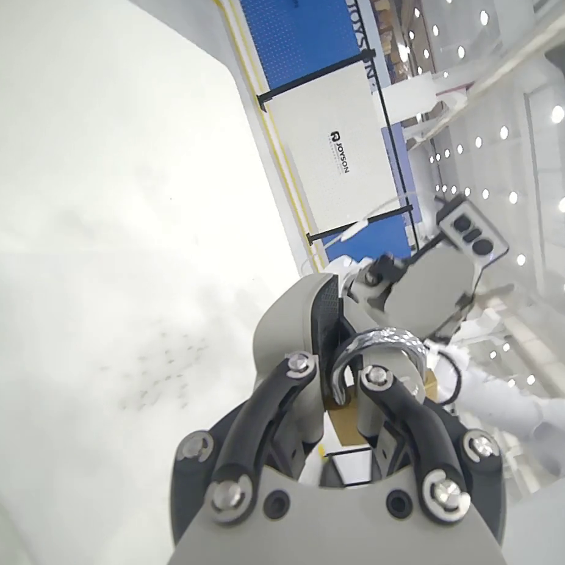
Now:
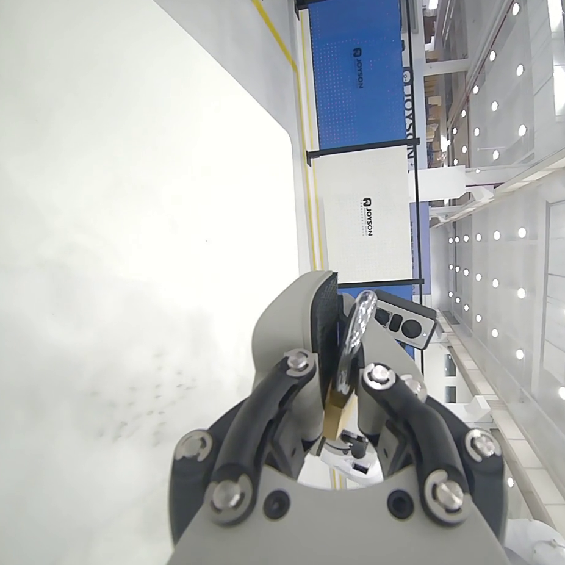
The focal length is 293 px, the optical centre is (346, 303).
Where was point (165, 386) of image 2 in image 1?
[175, 350]
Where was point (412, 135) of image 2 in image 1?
[365, 49]
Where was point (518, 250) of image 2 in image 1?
[503, 153]
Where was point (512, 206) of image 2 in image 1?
[488, 106]
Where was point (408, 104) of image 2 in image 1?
[354, 15]
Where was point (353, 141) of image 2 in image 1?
[304, 71]
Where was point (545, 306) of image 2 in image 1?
[539, 205]
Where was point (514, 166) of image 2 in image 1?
[483, 61]
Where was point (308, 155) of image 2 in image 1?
[260, 99]
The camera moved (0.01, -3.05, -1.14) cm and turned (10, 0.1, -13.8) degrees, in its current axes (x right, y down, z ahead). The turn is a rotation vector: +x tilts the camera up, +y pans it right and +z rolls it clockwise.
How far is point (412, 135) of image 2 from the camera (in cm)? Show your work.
Same point in image 1: (365, 49)
Lens distortion: too large to triangulate
Depth by eye: about 300.6 cm
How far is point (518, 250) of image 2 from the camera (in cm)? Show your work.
Same point in image 1: (503, 153)
Lens distortion: small
With the camera's turn undone = (503, 153) rotated by (-10, -0.1, 13.8) degrees = (517, 250)
Parallax in x = 517 - 518 = -1 px, too small to triangulate
Depth by eye: about 681.7 cm
